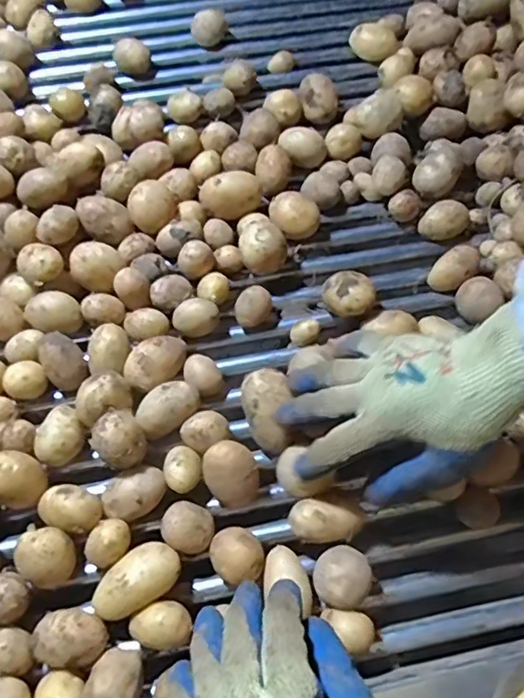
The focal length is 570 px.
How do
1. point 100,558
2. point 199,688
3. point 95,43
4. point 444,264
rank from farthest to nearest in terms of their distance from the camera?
point 95,43
point 444,264
point 100,558
point 199,688

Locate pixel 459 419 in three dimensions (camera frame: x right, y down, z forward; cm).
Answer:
(12.6, 4.5, 36.5)

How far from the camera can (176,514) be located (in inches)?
17.19

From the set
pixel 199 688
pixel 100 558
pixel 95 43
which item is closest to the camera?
pixel 199 688

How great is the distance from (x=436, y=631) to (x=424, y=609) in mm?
17

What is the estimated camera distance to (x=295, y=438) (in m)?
0.473

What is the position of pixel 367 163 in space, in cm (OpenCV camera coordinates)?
(11.5, -20.2, 62.0)

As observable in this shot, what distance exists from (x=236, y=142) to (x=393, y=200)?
0.592 ft

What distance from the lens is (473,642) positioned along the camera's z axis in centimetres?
44.4

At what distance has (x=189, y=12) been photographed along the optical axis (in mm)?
752

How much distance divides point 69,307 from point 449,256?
36.6cm

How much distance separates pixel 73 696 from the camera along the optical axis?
15.27 inches

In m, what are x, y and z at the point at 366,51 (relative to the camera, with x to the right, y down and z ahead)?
(0.128, -0.365, 0.698)

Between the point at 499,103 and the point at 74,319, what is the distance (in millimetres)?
492

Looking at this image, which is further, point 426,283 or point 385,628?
point 426,283

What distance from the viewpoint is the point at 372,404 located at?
1.276ft

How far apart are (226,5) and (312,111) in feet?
0.847

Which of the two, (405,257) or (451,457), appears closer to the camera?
(451,457)

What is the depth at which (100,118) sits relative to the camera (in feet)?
2.061

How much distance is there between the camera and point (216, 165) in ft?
2.005

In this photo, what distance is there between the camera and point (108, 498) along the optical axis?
452mm

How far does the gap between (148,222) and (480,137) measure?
0.383m

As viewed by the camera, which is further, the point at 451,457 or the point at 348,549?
the point at 348,549
